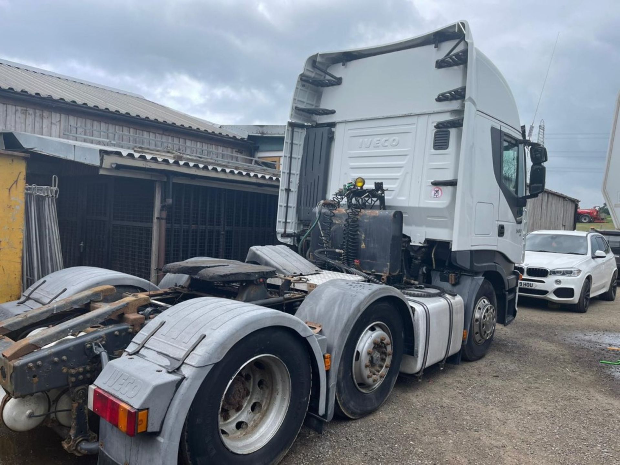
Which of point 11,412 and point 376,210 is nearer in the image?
point 11,412

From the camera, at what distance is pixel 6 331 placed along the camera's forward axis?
129 inches

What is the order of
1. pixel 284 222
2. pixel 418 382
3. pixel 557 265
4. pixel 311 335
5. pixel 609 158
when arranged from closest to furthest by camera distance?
pixel 311 335 < pixel 609 158 < pixel 418 382 < pixel 284 222 < pixel 557 265

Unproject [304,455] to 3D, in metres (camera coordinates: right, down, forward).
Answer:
(-0.04, 1.53, 3.32)

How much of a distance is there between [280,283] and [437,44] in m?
3.13

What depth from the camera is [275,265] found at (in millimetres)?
4773

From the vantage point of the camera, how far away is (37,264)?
6.07m

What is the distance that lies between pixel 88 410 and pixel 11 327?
96 cm

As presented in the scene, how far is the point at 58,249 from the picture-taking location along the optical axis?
247 inches

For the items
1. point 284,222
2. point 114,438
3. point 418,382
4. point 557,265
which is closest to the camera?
point 114,438

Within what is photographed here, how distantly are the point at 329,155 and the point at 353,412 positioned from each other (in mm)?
3327

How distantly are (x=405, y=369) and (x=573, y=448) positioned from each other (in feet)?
4.77

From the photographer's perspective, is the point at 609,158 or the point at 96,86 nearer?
the point at 609,158

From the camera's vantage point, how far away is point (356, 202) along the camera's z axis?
5449mm

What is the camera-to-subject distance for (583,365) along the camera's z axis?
583cm

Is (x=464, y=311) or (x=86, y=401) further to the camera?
(x=464, y=311)

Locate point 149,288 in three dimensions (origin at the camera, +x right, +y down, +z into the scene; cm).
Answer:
(-149, 52, 449)

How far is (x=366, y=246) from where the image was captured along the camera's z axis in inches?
203

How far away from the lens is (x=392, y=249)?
5000mm

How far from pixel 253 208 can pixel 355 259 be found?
413 centimetres

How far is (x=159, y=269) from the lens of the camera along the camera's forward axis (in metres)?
6.43

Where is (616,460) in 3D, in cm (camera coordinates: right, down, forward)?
(220, 163, 347)

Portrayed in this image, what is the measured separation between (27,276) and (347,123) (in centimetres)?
444
